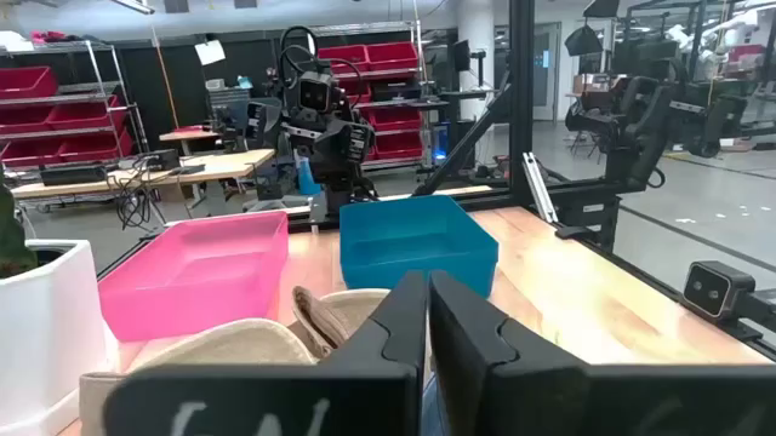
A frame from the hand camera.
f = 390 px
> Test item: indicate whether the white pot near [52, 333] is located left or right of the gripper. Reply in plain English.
The white pot is positioned to the gripper's left.
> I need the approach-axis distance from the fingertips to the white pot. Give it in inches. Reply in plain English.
To be level with the white pot, the gripper must still advance 6.7 inches.
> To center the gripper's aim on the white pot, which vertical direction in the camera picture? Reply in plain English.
Pointing the TCP at the white pot means moving it in the image down.
